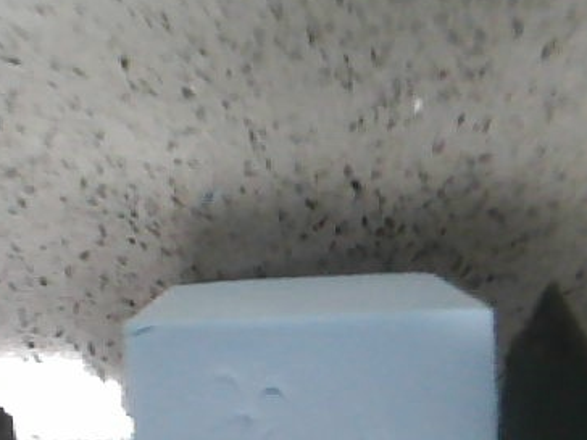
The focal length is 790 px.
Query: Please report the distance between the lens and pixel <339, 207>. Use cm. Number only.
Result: 18.6
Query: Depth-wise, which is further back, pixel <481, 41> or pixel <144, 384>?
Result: pixel <481, 41>
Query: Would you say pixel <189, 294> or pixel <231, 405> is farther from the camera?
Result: pixel <189, 294>
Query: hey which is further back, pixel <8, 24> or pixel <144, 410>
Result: pixel <8, 24>
